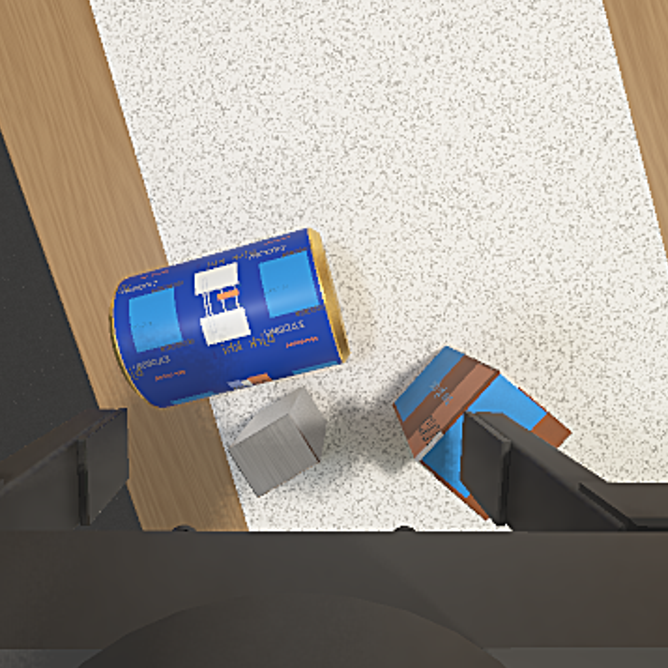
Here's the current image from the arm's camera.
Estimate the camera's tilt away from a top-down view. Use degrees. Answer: 5
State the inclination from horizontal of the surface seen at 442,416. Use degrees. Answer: 90
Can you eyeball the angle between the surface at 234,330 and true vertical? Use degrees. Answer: 82
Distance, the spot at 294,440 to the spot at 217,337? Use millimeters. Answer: 60
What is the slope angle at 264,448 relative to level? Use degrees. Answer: 0
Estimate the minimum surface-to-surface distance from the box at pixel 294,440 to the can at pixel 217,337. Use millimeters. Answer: 12
